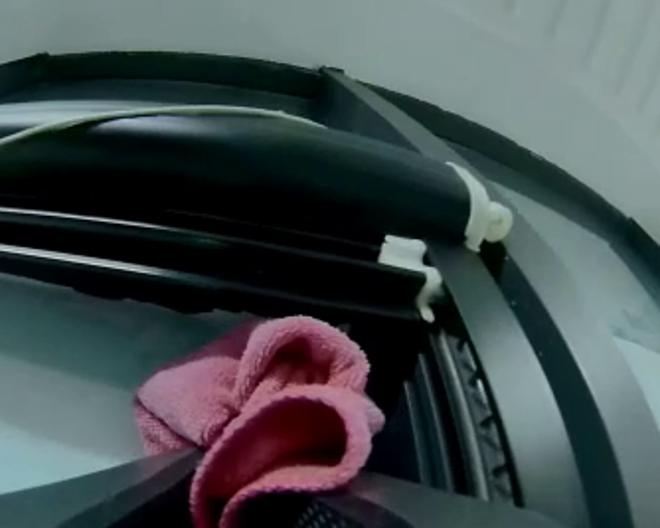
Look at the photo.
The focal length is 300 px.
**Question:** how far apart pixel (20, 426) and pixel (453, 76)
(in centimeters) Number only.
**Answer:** 129.4

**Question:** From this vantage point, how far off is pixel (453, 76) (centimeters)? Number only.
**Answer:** 97.7

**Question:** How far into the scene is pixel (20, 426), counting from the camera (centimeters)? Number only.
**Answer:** 8.3

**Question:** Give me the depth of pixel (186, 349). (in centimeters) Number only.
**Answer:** 15.5

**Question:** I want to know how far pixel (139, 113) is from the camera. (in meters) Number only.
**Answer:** 0.110

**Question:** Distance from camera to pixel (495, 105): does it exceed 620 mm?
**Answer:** yes

